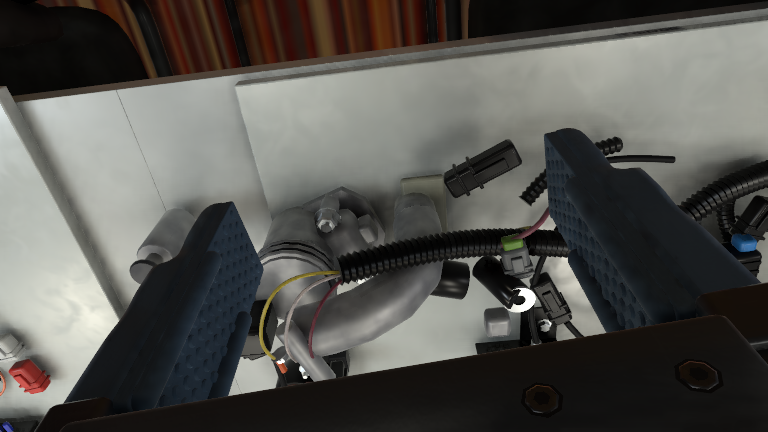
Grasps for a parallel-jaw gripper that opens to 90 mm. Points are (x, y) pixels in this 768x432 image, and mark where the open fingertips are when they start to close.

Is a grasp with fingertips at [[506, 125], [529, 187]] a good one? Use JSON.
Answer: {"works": false, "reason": "blocked"}

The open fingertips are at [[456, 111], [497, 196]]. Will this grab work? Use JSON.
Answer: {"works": false, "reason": "blocked"}

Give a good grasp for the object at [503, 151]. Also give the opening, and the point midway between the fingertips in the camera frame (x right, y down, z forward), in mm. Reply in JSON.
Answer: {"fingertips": [[466, 125], [491, 187]], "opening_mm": 61, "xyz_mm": [78, -47, 399]}

